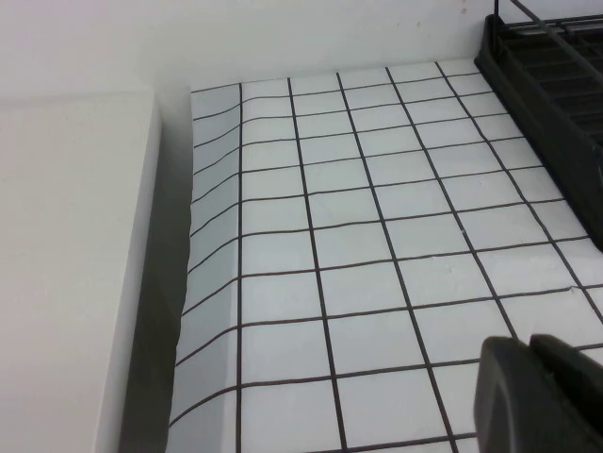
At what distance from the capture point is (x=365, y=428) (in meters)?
0.287

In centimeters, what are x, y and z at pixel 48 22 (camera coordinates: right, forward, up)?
(-24.7, 56.0, 20.4)

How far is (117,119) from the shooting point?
22.68 inches

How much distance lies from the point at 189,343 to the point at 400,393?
5.21 inches

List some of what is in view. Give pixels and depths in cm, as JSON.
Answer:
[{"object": "white block", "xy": [74, 265], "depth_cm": 40.6}, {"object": "gridded table", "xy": [357, 235], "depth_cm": 40.3}]

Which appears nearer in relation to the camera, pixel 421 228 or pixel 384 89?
pixel 421 228

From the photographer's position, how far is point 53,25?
1.846 ft

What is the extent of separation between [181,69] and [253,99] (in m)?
0.086

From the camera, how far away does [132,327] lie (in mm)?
380

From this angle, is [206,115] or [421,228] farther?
[206,115]

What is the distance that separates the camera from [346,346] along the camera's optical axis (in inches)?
12.88

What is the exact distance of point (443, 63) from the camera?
0.610 m

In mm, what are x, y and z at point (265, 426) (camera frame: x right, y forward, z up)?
(-20, 292, -98)

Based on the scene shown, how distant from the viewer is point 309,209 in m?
0.431

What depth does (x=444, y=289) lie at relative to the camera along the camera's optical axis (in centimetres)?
35.5

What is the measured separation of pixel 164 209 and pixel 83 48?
194mm

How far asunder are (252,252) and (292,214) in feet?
0.159
